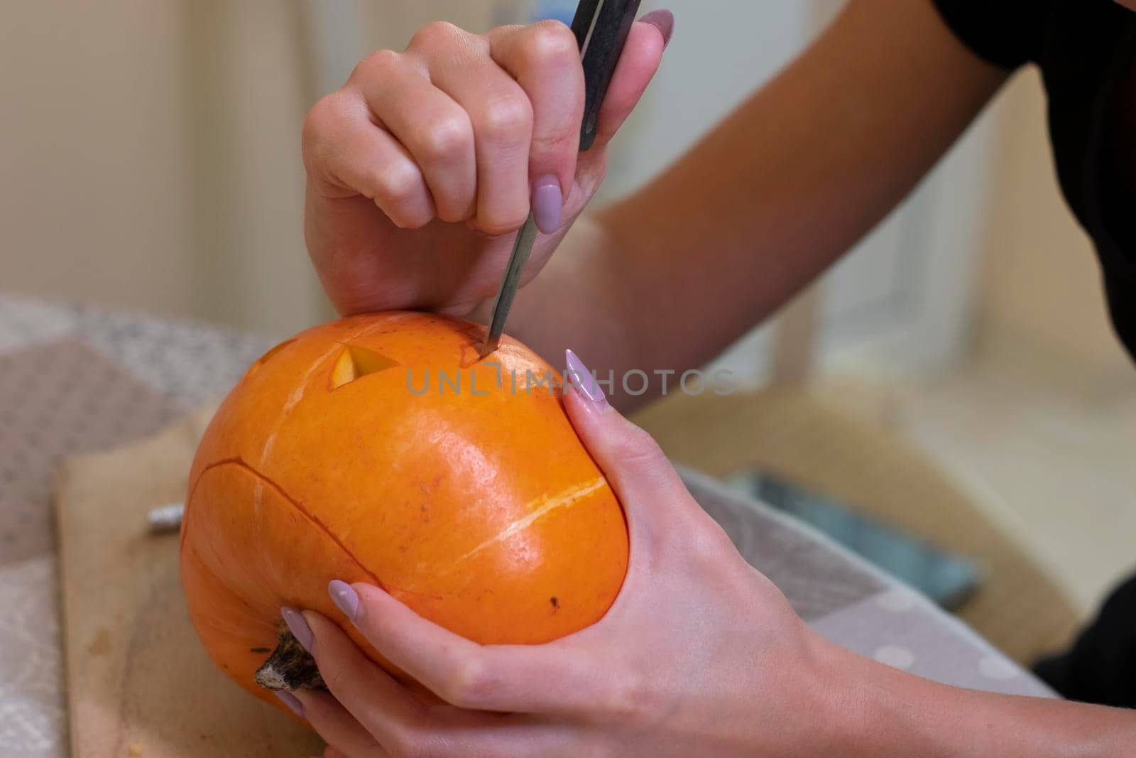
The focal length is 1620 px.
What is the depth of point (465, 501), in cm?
52.1
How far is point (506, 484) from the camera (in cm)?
52.5
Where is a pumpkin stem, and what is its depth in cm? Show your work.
Pixel: (289, 667)
Opposite edges: (270, 655), (325, 689)
Apparent size = sqrt((325 - 270)^2 + (689 - 655)^2) = 65 px
True size ≈ 2.2 cm
Depth = focal length * true size / apparent size = 1620 * 2.2 / 65 = 54.8 cm
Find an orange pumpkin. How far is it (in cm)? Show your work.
Pixel: (395, 490)
Opposite edges: (187, 496), (610, 490)
Apparent size = sqrt((610 - 187)^2 + (496 - 490)^2) = 423 px
True size ≈ 13.9 cm
Depth = focal length * true size / apparent size = 1620 * 13.9 / 423 = 53.2 cm
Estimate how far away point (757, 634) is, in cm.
52.2
